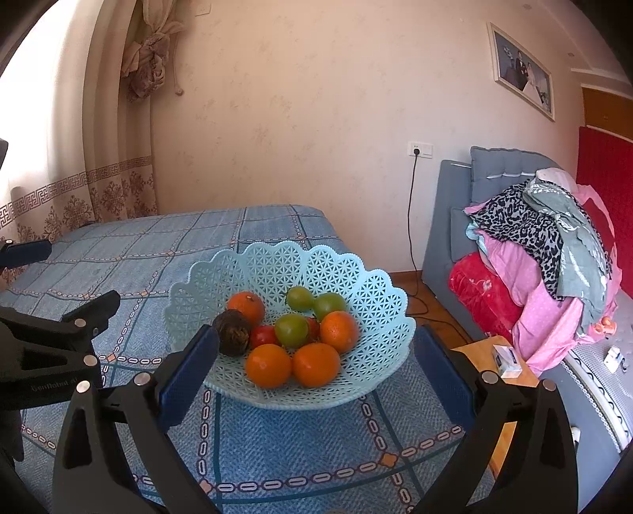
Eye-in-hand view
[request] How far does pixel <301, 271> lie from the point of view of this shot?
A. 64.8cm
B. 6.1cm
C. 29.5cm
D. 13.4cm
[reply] C.
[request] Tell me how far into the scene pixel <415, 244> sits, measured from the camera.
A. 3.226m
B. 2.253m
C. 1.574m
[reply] C.
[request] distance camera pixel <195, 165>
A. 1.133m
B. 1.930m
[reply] A.
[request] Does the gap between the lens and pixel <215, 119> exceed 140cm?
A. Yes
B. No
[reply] B.
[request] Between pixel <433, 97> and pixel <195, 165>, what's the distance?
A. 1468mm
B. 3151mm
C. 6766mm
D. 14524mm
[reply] A.
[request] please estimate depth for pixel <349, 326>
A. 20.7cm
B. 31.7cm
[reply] A.
